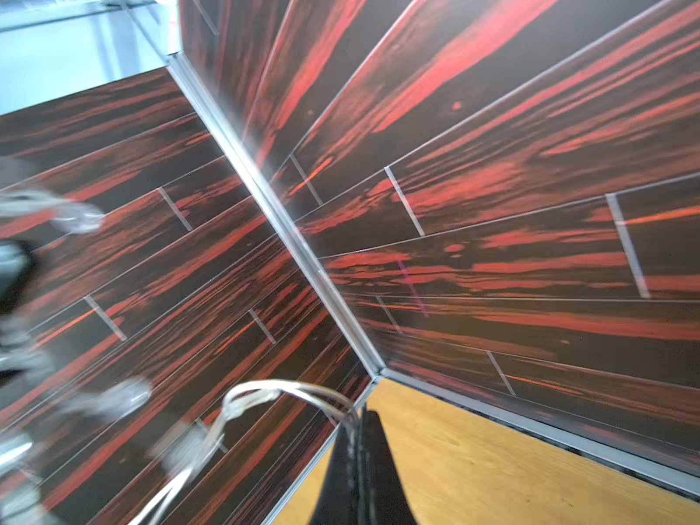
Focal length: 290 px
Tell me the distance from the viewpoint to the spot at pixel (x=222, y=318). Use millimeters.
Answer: 743 mm
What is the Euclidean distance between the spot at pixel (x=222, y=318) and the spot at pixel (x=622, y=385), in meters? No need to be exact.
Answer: 0.76 m
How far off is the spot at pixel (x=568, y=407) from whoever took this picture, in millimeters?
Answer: 446 mm
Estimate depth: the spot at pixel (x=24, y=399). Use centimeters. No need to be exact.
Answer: 56 cm
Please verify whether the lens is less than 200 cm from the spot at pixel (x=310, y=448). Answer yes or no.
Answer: yes
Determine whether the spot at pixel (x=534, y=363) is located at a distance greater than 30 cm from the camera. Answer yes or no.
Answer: yes
